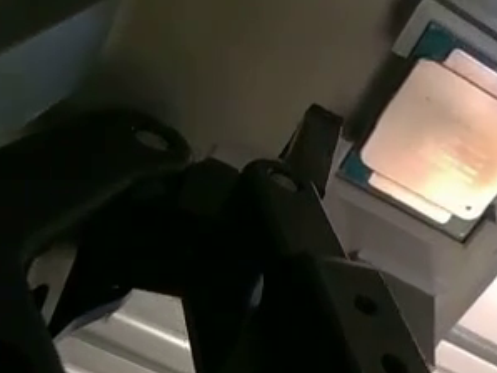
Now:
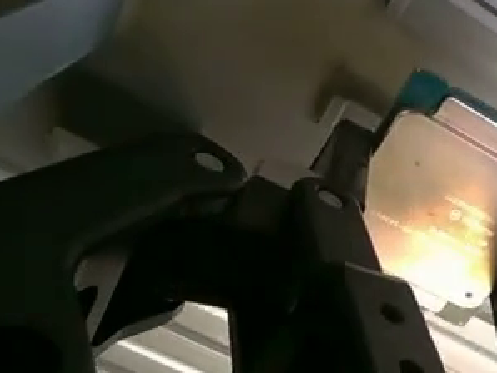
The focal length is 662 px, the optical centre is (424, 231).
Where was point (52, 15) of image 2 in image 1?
[23, 66]
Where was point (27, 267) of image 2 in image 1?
on the gripper
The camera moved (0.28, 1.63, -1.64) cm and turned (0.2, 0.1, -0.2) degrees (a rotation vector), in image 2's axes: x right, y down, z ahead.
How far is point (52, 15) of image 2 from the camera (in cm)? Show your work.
Match in image 1: (23, 66)
Lens distortion: small
With the camera's turn undone = (23, 66) rotated by (-0.2, -0.1, 0.2) degrees = (22, 67)
Disparity in y = 67 - 15 = 52 px
Pixels from centre = 67 - 231 = -164 px
Depth = (focal length * move down - pixels from centre * move ahead) / disparity = (662 * 1.63 - (-164) * (-1.64)) / 52 = (1079.06 - 268.96) / 52 = 810.1 / 52 = 15.6 cm
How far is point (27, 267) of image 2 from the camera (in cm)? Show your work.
Match in image 1: it moves with the camera, so can't triangulate
Depth ~ 7.0 cm
